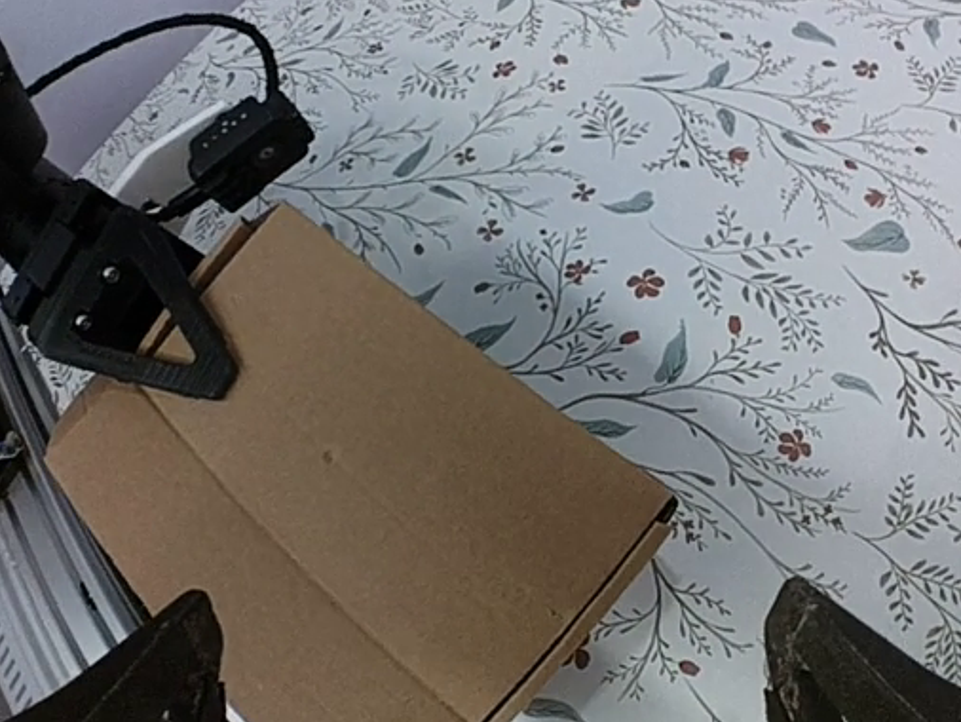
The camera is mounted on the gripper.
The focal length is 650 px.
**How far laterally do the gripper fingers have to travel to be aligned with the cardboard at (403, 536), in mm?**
left by 25 mm

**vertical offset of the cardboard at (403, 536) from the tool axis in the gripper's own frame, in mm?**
down by 56 mm

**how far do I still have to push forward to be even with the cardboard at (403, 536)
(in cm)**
approx. 8 cm

